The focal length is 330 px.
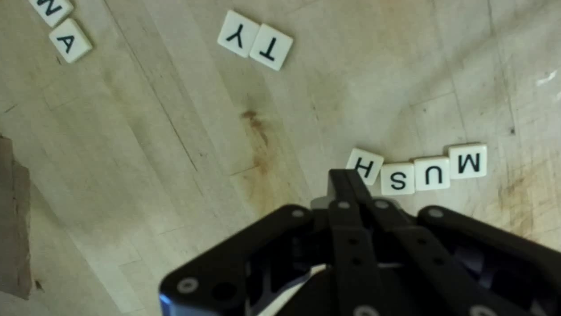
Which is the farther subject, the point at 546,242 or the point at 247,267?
the point at 546,242

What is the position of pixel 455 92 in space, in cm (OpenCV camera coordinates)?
(9.2, -3.4, 17.1)

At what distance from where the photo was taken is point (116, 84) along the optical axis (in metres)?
0.199

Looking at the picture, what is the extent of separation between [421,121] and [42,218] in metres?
0.271

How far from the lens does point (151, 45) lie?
0.188 metres

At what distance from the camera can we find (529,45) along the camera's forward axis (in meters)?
0.158

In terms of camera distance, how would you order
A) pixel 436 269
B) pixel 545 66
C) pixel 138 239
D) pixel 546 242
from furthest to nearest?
pixel 138 239, pixel 546 242, pixel 545 66, pixel 436 269

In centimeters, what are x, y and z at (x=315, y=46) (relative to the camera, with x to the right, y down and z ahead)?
(1.8, -6.0, 17.4)

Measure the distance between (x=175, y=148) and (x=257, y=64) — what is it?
0.075m

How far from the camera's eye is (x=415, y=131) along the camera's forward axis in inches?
7.12

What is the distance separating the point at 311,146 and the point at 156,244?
0.446ft

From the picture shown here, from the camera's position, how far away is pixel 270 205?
0.212 metres

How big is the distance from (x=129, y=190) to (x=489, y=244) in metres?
0.209

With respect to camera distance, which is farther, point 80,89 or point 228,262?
point 80,89

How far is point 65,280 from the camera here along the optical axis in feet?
0.869

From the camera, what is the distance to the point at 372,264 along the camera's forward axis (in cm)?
8.8

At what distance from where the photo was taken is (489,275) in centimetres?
10.3

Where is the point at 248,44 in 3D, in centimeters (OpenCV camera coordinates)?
(-1.7, -6.1, 17.5)

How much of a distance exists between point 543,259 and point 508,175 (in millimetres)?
101

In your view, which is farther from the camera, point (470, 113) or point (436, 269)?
point (470, 113)

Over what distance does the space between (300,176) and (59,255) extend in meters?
0.203

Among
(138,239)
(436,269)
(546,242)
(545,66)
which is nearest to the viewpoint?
(436,269)

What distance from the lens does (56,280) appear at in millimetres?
266
